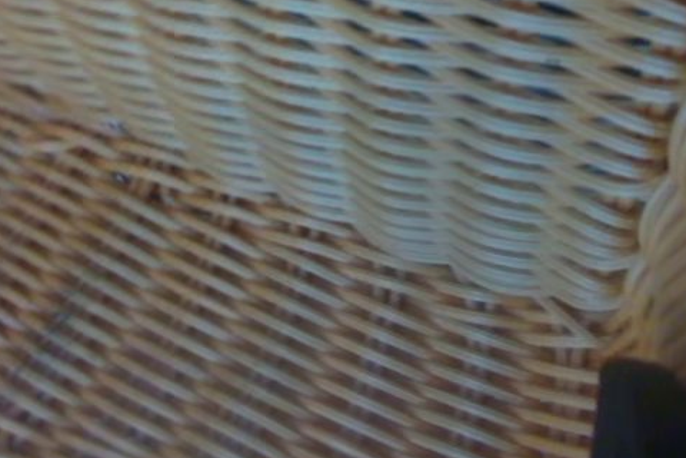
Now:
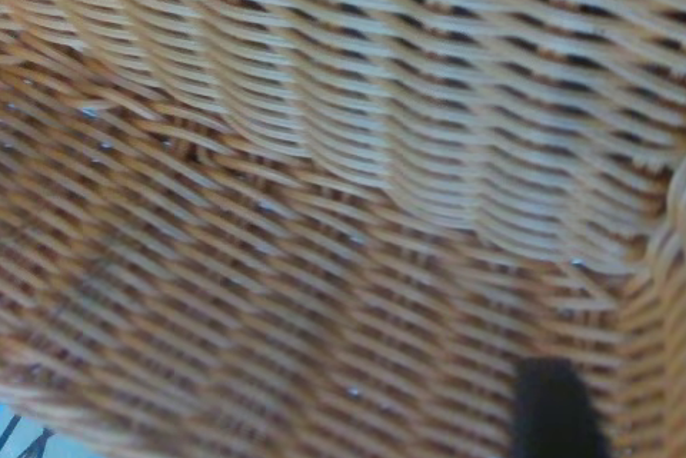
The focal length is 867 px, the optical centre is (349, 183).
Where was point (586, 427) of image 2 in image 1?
on the gripper
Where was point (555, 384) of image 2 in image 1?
on the gripper
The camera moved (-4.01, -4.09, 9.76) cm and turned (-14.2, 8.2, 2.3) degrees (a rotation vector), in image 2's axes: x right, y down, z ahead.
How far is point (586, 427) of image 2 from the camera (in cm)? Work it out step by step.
Same point in image 1: it moves with the camera, so can't triangulate
Depth by eye ≈ 10.2 cm
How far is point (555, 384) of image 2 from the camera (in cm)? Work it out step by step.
Same point in image 1: it moves with the camera, so can't triangulate
Depth by eye ≈ 11.3 cm
